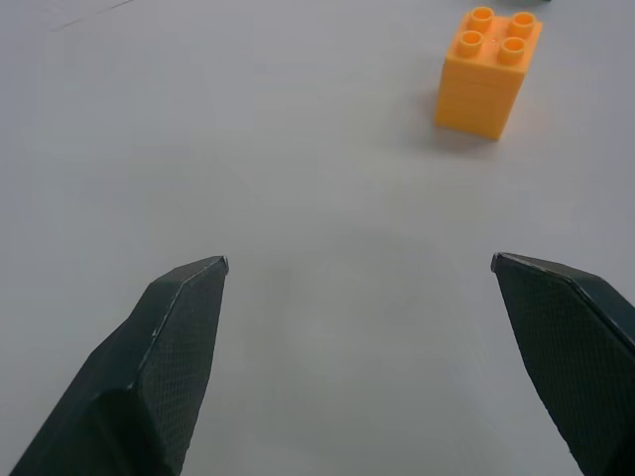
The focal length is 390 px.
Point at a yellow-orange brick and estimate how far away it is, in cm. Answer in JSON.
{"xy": [491, 67], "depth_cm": 14.6}
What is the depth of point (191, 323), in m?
0.07
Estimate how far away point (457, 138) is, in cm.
16.9
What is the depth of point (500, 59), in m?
0.14
